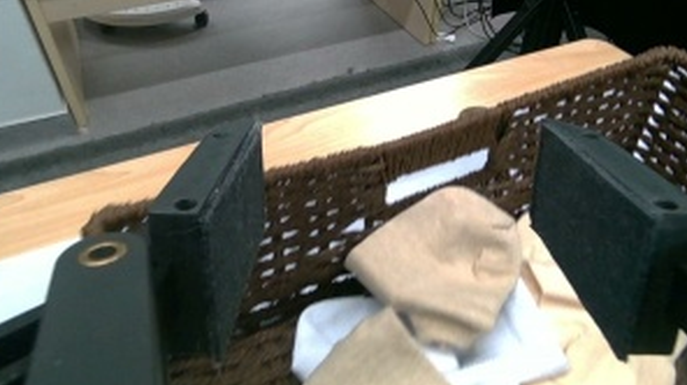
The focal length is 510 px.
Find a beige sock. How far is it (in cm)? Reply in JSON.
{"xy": [437, 263], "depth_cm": 30.0}
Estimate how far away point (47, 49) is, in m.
1.288
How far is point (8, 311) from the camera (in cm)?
31.9
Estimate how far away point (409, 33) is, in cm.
191.4
